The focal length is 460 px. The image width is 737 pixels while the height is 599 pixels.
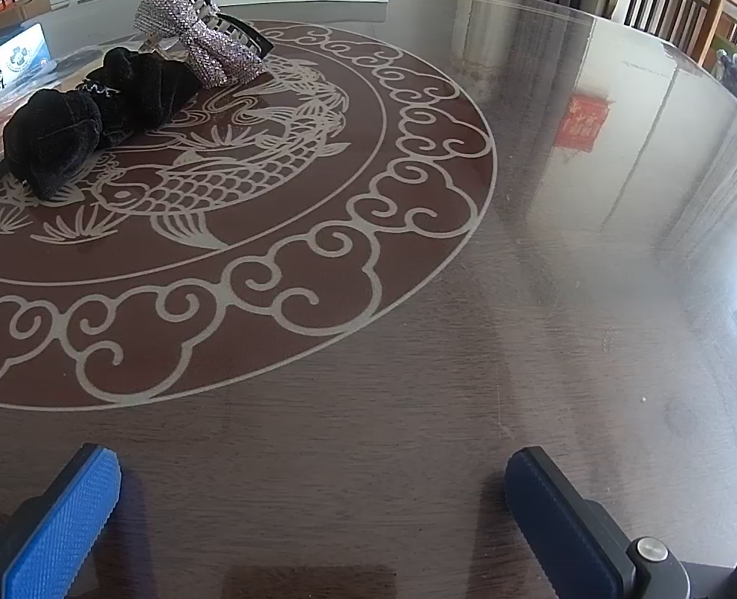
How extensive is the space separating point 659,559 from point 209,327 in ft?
0.454

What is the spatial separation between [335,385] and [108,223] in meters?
0.117

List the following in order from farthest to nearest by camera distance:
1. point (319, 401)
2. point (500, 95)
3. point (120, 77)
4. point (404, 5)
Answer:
point (404, 5) > point (500, 95) > point (120, 77) > point (319, 401)

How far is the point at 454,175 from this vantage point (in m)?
0.204

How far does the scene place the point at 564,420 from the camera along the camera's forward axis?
13.5 cm

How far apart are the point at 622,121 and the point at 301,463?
1.030ft

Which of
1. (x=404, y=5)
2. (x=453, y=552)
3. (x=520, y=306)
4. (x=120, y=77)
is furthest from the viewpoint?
(x=404, y=5)

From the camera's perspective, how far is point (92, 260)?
0.154m

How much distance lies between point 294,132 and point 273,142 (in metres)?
0.014

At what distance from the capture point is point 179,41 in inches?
8.10

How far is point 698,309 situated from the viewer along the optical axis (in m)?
0.174

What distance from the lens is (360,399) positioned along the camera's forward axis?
13.2 cm

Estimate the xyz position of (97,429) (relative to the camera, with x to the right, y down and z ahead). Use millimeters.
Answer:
(-80, 39, 115)

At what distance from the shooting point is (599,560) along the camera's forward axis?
0.217 ft

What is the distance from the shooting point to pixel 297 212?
0.179 metres

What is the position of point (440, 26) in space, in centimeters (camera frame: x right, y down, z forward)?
(7.0, -23.6, 34.6)

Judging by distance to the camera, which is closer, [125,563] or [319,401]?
[125,563]

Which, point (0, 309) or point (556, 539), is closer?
point (556, 539)

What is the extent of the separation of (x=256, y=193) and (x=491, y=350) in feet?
0.366

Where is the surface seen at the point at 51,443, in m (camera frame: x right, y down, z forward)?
(-0.094, 0.044, 0.109)

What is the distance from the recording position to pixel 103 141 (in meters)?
0.191

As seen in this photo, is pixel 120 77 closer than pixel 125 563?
No

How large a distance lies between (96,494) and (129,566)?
0.024m
